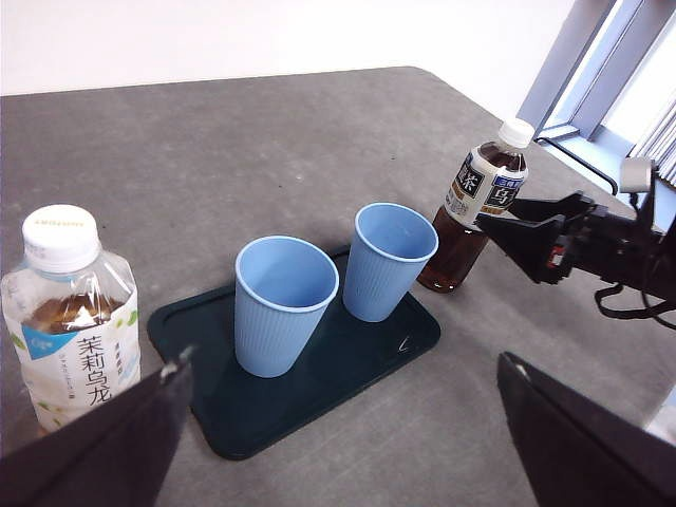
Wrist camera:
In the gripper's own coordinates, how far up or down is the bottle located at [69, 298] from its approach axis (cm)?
3.1cm down.
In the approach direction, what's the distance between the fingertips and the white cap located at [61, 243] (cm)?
Roughly 10.0cm.
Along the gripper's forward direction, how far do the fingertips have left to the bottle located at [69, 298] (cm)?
Roughly 10.6cm.
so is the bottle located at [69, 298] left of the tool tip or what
Yes.
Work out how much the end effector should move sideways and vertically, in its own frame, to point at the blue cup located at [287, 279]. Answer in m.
0.053m left; 0.101m down.
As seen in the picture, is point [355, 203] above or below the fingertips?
Above.
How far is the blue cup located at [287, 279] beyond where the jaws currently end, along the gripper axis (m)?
Roughly 0.290m.
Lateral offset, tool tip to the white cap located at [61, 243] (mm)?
129mm left.
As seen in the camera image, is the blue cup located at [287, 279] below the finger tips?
No.
